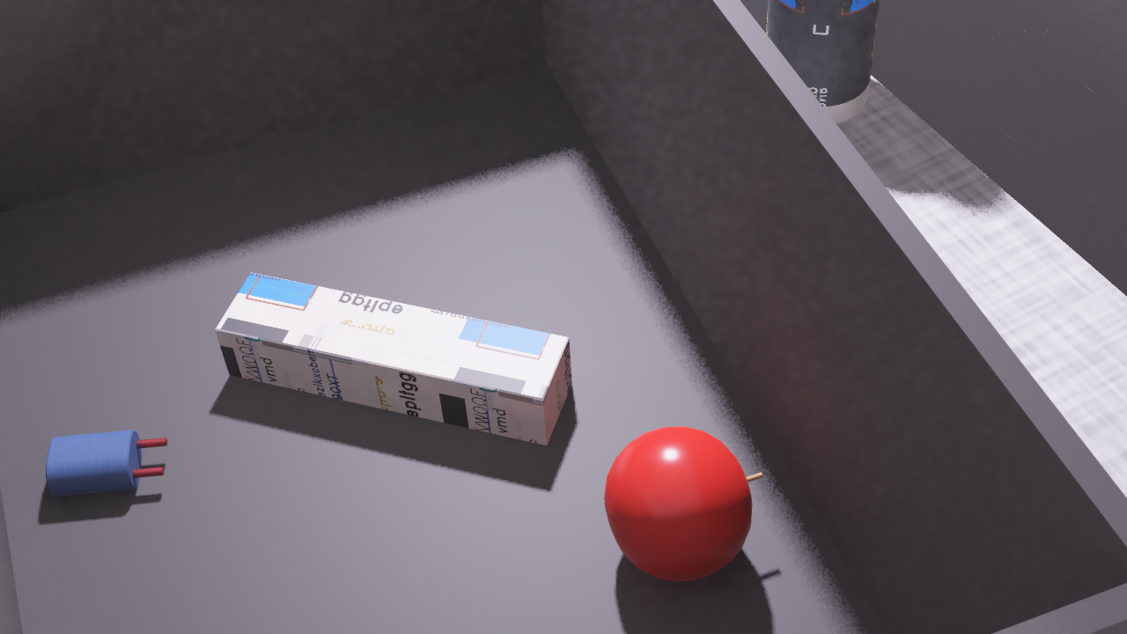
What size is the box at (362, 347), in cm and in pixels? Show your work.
Real size ≈ 18.7 cm
Endpoints: (223, 317), (567, 393)
Size in pixels = √((567 - 223)² + (393 - 317)²) = 352 px
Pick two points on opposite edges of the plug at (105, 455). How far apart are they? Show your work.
Real size ≈ 3.1 cm
Endpoints: (104, 432), (109, 491)
Size in pixels = √((109 - 104)² + (491 - 432)²) = 59 px
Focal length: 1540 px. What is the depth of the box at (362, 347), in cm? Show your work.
Depth = focal length · real size / size in pixels = 1540 · 18.7 / 352 = 81.8 cm
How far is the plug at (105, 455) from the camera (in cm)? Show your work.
Depth = focal length · real size / size in pixels = 1540 · 3.1 / 59 = 80.9 cm
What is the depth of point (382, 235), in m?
0.909
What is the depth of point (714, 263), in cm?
79.7
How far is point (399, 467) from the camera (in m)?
0.792
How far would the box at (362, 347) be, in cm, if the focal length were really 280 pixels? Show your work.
Depth = focal length · real size / size in pixels = 280 · 18.7 / 352 = 14.9 cm
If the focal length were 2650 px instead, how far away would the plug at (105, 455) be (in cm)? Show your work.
Depth = focal length · real size / size in pixels = 2650 · 3.1 / 59 = 139.2 cm
